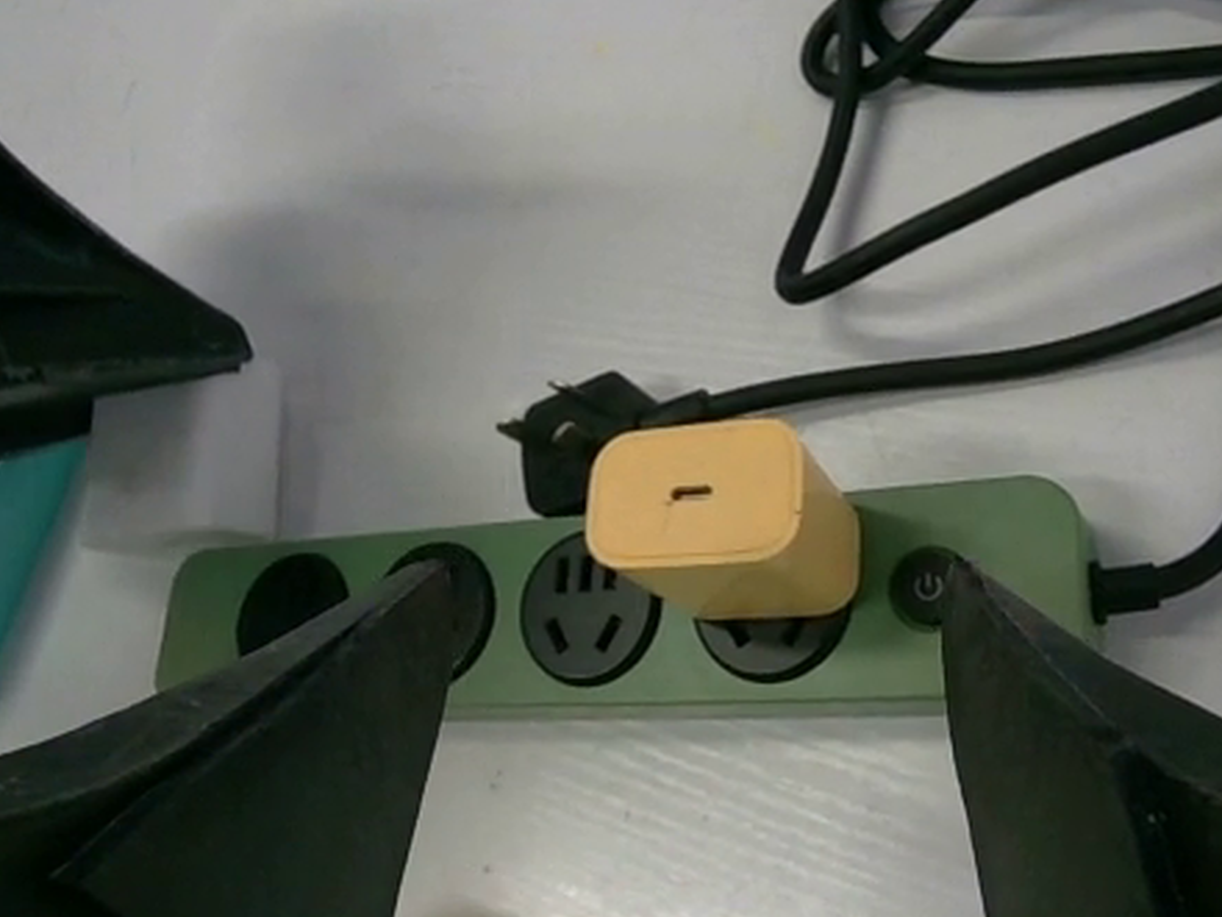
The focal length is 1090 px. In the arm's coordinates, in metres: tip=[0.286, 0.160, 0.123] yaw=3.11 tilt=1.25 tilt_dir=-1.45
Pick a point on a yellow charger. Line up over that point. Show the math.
Yellow charger: pixel (712, 515)
Spot straight below the gripper: (879, 679)
Error right in the image ≈ -0.016 m
Error up in the image ≈ 0.024 m
Image right, in the arm's axes = (cos(yaw), sin(yaw)) = (cos(3.11), sin(3.11)) = (-1.000, 0.032)
Image up, in the arm's axes = (-sin(yaw), cos(yaw)) = (-0.032, -1.000)
Move = error right · image right + error up · image up = -0.016 · (-1.000, 0.032) + 0.024 · (-0.032, -1.000) = (0.015, -0.025) m
Goal = tip + move = (0.286, 0.160) + (0.015, -0.025) = (0.301, 0.135) m
Length of the move = √(0.015² + (-0.025)²) = 0.029 m
Lined up to begin with (within 0.02 m)? 0.029 ≥ 0.02, so no
